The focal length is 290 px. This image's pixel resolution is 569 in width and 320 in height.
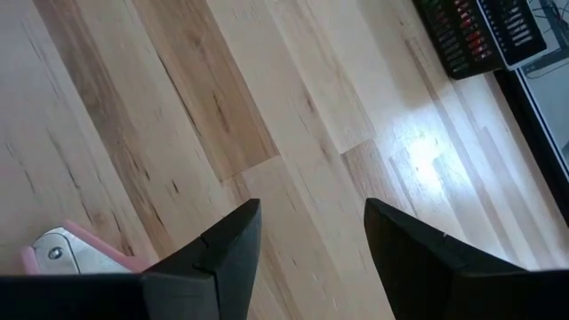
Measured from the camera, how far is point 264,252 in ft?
0.549

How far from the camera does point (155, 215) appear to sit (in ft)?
0.476

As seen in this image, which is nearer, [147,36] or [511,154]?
[147,36]

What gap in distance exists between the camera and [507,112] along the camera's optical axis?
34.1 centimetres

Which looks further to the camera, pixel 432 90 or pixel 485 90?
pixel 485 90

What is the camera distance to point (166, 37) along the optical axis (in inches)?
6.63

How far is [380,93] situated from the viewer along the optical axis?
0.245 metres

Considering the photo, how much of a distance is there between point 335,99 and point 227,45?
0.285ft

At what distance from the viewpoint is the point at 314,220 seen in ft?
0.614

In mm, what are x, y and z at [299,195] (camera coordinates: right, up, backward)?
(7, -22, -186)

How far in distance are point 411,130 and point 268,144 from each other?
139 mm

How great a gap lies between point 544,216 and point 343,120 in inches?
11.47

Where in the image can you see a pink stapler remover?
(76, 253)

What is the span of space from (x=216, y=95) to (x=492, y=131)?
0.306m

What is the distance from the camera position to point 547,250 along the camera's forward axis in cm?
31.4

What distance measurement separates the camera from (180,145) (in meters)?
0.158

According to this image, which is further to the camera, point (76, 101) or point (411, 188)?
point (411, 188)

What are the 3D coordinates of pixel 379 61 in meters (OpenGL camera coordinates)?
(0.080, 0.088, -0.253)
